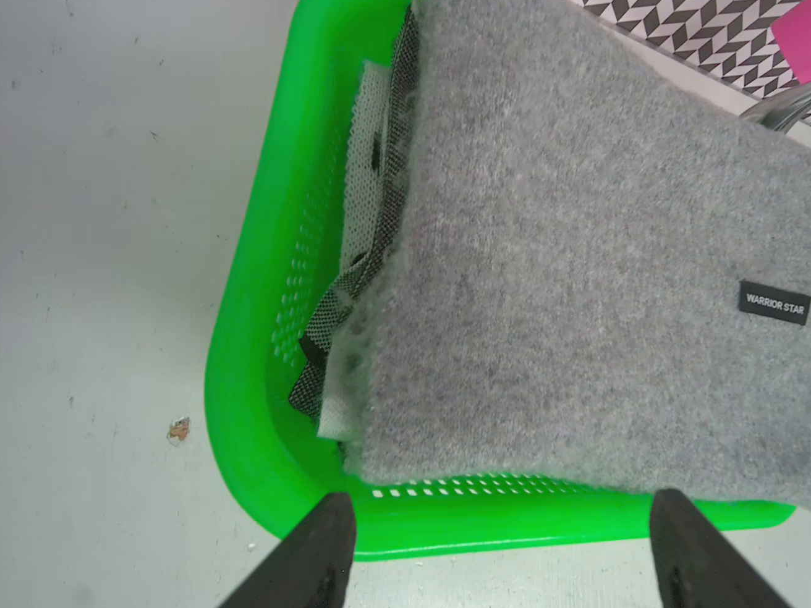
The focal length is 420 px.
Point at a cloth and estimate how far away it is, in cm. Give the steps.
Position in the image: (548, 340)
Endpoints: (581, 481), (614, 38)
Size in pixels = sqrt((614 - 581)**2 + (481 - 38)**2) = 444 px
Actual size ~ 20.8 cm
Depth = focal length * actual size / size in pixels = 420 * 20.8 / 444 = 19.7 cm
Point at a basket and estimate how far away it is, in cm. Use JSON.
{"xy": [280, 466], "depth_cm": 15.3}
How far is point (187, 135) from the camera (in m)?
0.249
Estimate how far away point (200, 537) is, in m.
0.204
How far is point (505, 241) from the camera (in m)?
0.182
